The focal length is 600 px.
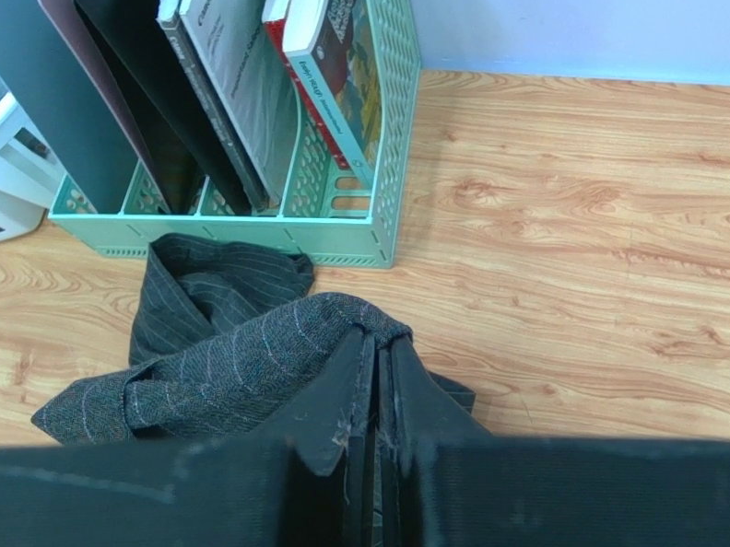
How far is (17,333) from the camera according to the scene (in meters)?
0.64

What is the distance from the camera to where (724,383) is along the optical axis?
46.2cm

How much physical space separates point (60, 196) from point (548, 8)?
50.9 centimetres

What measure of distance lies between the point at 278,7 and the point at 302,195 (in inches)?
6.66

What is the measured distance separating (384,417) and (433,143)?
22.16 inches

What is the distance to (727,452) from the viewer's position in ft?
0.11

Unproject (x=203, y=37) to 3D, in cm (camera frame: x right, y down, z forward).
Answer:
(-11.4, -16.7, 42.3)

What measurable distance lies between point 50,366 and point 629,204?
596 millimetres

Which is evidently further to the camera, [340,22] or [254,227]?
[254,227]

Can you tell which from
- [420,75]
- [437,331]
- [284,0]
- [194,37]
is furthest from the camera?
[420,75]

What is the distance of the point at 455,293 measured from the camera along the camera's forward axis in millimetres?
548

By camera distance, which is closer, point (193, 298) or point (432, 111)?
point (193, 298)

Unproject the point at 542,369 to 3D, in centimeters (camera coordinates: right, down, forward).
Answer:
(15.1, 8.2, 50.0)

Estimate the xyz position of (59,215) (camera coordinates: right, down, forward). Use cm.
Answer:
(-29.4, -5.6, 57.7)

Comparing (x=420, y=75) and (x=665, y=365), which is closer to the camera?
(x=665, y=365)

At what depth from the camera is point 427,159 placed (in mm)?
619

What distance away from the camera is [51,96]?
46.1 cm

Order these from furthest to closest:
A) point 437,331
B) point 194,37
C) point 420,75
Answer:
point 420,75 > point 437,331 > point 194,37

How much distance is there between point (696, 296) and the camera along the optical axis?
0.50 meters

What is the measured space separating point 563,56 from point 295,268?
1.159 ft

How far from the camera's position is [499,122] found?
0.62 m

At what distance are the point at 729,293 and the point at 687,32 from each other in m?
0.25

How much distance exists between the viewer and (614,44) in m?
0.58
